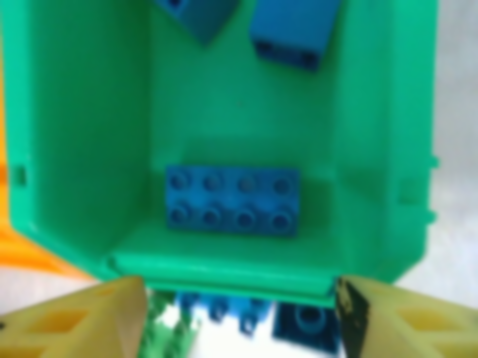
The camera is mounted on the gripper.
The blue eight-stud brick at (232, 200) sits 50 millimeters from the gripper's fingertips.
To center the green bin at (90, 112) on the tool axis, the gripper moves 59 millimeters left and 46 millimeters up.
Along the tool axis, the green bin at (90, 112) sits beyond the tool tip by 46 millimeters.
